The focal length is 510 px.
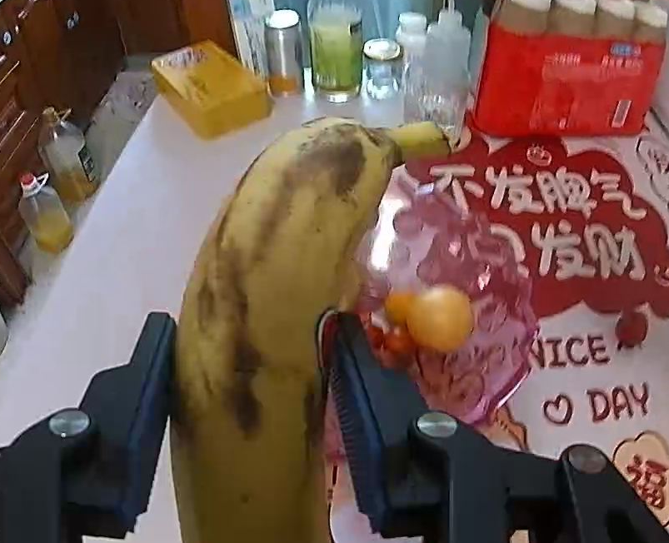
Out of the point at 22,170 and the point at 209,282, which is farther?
the point at 22,170

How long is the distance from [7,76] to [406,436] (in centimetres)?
161.4

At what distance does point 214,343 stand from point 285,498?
33 millimetres

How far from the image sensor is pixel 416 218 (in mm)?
471

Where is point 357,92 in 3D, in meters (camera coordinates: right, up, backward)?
(0.037, 0.245, -0.680)

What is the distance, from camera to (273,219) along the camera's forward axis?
0.348 ft

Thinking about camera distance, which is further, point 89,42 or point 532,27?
point 89,42

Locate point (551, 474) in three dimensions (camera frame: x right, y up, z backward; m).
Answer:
(0.038, -0.035, -0.078)

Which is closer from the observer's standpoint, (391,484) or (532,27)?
(391,484)

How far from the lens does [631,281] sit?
0.48m

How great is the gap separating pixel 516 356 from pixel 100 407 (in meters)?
0.33

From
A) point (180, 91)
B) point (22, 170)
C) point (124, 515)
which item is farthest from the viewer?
point (22, 170)

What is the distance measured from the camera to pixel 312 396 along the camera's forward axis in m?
0.10

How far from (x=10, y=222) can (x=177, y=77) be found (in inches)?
39.25

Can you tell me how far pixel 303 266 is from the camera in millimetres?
104

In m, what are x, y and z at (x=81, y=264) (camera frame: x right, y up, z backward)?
(-0.262, 0.002, -0.490)

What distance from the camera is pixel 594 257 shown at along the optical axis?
19.80 inches

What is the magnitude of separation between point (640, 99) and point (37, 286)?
1511 millimetres

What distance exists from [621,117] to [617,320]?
1.038ft

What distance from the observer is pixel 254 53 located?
0.67 metres

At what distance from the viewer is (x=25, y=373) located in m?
0.40

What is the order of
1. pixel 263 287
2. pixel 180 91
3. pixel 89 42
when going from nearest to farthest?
pixel 263 287, pixel 180 91, pixel 89 42

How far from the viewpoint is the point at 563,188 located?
56.9 centimetres
